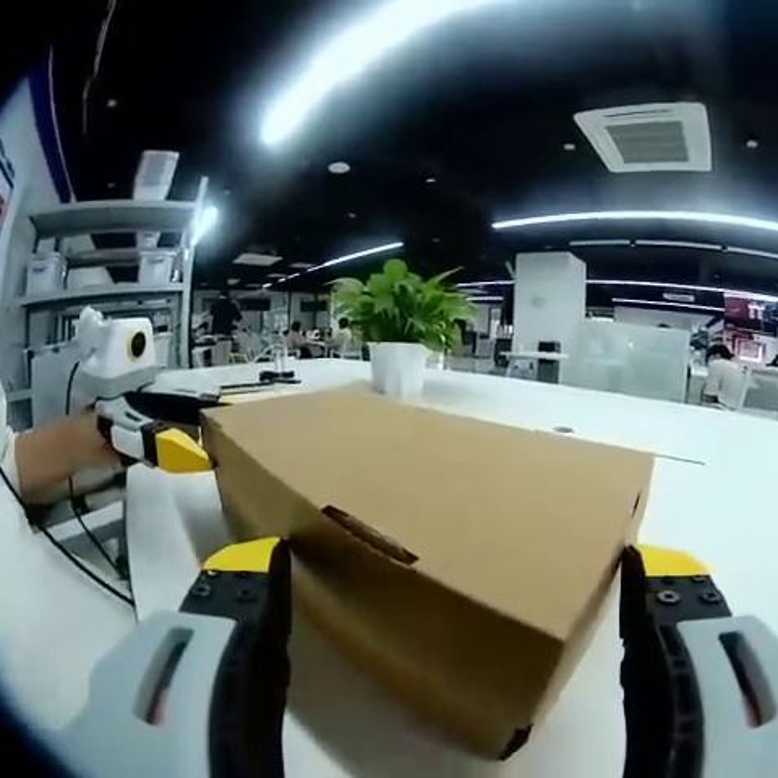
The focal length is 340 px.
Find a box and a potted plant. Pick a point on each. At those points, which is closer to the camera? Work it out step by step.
Box: pixel (457, 542), depth ≈ 8.7 cm
Potted plant: pixel (404, 315), depth ≈ 77.7 cm
Depths: 8.7 < 77.7
Closer: box
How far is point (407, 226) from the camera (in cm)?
432.2
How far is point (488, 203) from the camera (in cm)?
349.3
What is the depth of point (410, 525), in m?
0.094
